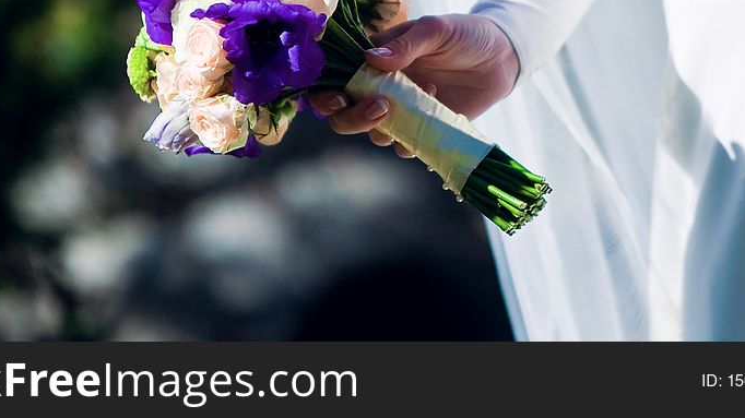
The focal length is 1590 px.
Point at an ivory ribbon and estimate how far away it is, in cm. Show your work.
Pixel: (424, 126)
Opposite edges: (357, 70), (475, 167)
Size in pixels = sqrt((475 - 357)^2 + (167 - 70)^2) = 153 px
Physical size ≈ 9.2 cm
Depth = focal length * physical size / size in pixels = 1590 * 9.2 / 153 = 95.6 cm
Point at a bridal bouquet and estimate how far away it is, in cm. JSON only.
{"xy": [297, 26], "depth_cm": 89.6}
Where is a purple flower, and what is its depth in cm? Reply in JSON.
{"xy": [268, 43], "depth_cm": 90.8}
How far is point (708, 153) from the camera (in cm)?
106.7
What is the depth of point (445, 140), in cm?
95.9
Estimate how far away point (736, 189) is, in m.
1.041
